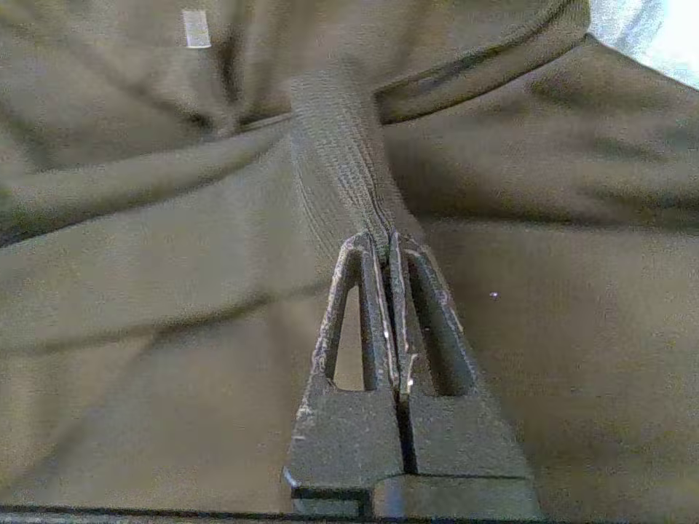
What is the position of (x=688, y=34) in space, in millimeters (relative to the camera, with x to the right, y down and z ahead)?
(122, -82, 169)

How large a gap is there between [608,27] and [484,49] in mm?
48

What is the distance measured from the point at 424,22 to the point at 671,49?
0.295 ft

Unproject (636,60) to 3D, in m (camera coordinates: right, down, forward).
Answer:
(0.105, -0.074, 0.171)

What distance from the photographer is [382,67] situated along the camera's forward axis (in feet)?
0.577

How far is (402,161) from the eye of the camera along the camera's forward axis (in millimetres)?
173

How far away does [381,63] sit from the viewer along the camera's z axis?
0.176m

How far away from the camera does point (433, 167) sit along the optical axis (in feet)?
0.562

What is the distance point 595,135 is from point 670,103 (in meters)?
0.025

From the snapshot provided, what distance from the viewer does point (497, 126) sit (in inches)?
6.75

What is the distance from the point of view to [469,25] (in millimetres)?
174

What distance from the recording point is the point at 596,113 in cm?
16.6

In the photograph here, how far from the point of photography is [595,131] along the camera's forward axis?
0.548 feet
